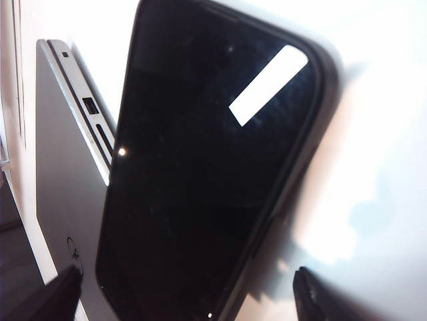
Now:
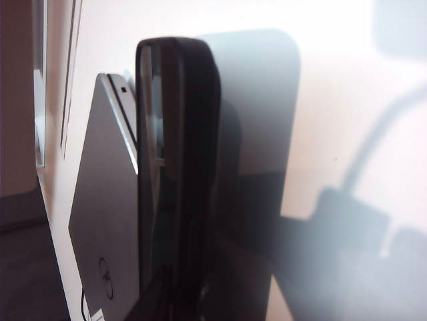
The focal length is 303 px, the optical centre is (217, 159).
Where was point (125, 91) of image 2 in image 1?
[66, 56]
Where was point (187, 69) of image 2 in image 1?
moved
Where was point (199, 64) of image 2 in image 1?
moved
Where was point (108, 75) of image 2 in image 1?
[48, 41]
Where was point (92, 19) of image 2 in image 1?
out of view
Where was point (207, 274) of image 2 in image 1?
on the gripper
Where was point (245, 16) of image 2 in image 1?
out of view
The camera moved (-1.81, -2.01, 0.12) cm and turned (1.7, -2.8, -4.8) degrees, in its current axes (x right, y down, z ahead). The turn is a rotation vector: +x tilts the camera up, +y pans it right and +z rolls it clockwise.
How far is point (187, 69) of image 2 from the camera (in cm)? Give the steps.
Same point in image 1: it moved, so can't triangulate
Depth by eye ≈ 7.5 cm
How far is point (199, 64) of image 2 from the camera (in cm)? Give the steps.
Same point in image 1: it moved, so can't triangulate
Depth by eye ≈ 7.7 cm
